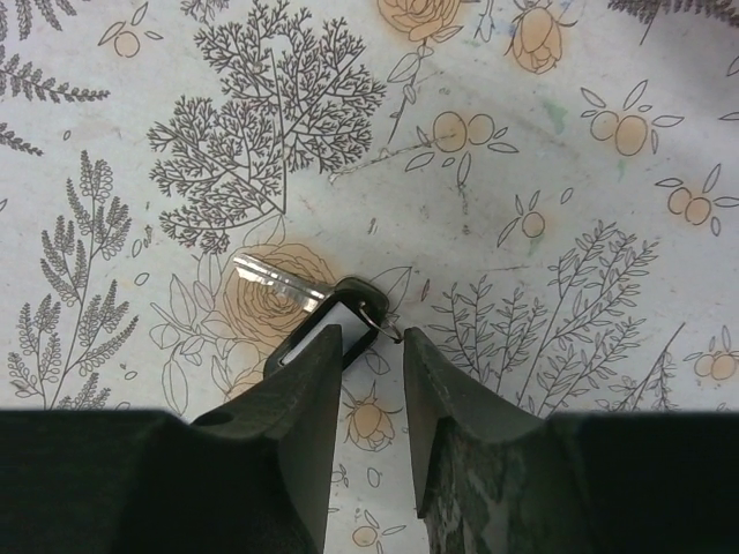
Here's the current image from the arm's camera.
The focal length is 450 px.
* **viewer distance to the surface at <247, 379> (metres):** 0.157
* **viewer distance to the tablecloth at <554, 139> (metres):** 0.147
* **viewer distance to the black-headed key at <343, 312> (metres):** 0.150
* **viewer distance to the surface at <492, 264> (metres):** 0.154
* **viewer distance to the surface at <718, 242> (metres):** 0.157
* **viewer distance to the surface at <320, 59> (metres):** 0.138
